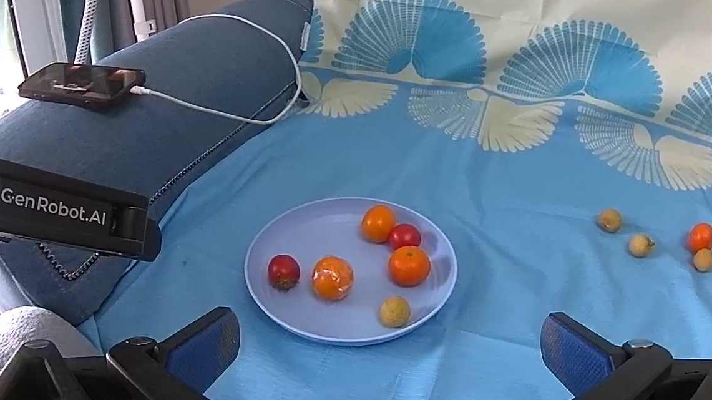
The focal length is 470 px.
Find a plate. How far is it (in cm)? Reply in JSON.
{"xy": [296, 316], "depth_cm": 39.3}
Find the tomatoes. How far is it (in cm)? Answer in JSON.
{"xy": [284, 271], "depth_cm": 41.1}
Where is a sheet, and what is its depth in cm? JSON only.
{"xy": [521, 347], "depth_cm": 37.1}
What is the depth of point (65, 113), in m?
0.39
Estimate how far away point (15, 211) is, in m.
0.12
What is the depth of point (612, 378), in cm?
7.5
